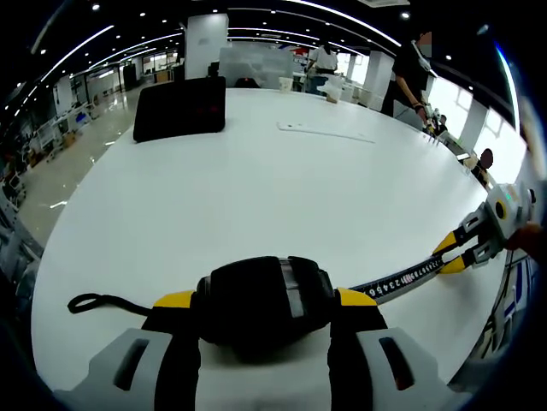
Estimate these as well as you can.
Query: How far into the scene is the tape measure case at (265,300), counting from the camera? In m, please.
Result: 0.075
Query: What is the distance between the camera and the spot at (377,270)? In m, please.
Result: 0.183
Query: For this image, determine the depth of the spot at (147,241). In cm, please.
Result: 18.1
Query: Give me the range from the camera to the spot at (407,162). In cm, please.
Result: 43.3
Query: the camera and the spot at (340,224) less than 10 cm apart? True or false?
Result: False
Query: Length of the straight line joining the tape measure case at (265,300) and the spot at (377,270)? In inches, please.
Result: 6.9
